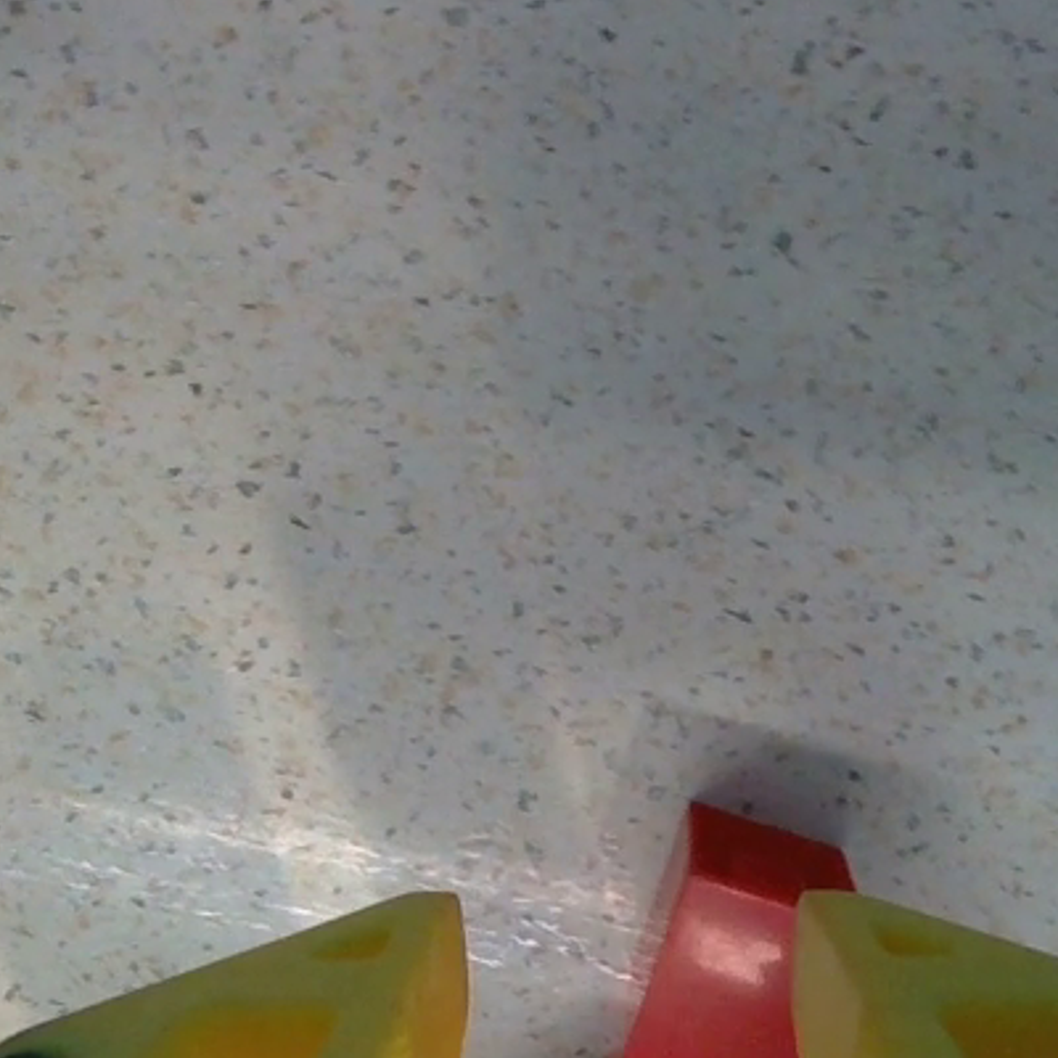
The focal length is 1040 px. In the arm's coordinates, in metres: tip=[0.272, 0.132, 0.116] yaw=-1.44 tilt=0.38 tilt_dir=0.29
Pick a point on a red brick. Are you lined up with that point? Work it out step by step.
Red brick: at (741, 961)
Spot straight below the gripper: (658, 694)
Offset right in the picture ≈ 0.014 m
Offset up in the picture ≈ -0.038 m
Picture right, in the arm's axes = (cos(yaw), sin(yaw)) = (cos(-1.44), sin(-1.44)) = (0.130, -0.991)
Picture up, in the arm's axes = (-sin(yaw), cos(yaw)) = (0.991, 0.130)
Move = offset right × picture right + offset up × picture up = 0.014 × (0.130, -0.991) + (-0.038) × (0.991, 0.130) = (-0.036, -0.019) m
Target = tip + move = (0.272, 0.132) + (-0.036, -0.019) = (0.236, 0.113) m
Distance to move = √((-0.036)² + (-0.019)²) = 0.041 m
Lined up (within 0.02 m)? 0.041 ≥ 0.02, so no
